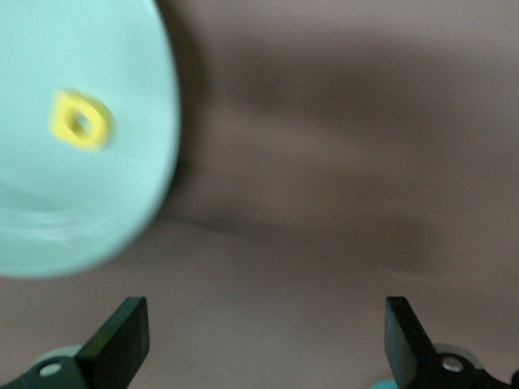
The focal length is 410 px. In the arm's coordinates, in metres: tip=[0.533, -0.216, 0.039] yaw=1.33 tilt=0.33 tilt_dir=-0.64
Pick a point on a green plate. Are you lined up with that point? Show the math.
Green plate: pixel (58, 17)
Spot straight below the gripper: (284, 241)
Gap right in the picture ≈ -0.096 m
Gap up in the picture ≈ 0.109 m
Picture right, in the arm's axes = (cos(yaw), sin(yaw)) = (cos(1.33), sin(1.33)) = (0.238, 0.971)
Picture up, in the arm's axes = (-sin(yaw), cos(yaw)) = (-0.971, 0.238)
Move = gap right * picture right + gap up * picture up = -0.096 * (0.238, 0.971) + 0.109 * (-0.971, 0.238) = (-0.129, -0.067) m
Goal = tip + move = (0.533, -0.216) + (-0.129, -0.067) = (0.404, -0.283) m
Distance to move = sqrt((-0.129)^2 + (-0.067)^2) = 0.145 m
Lined up (within 0.02 m)? 0.145 >= 0.02, so no
